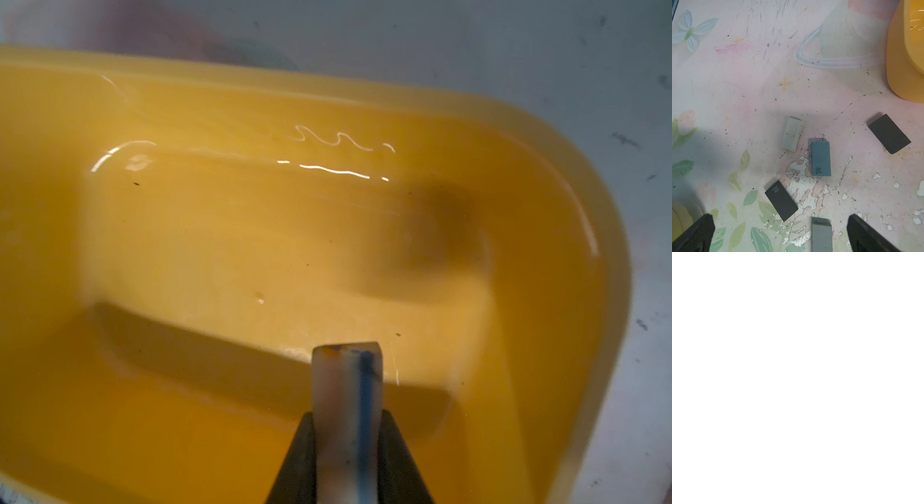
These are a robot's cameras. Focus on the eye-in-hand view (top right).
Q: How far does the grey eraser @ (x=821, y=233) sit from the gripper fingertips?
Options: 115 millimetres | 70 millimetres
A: 115 millimetres
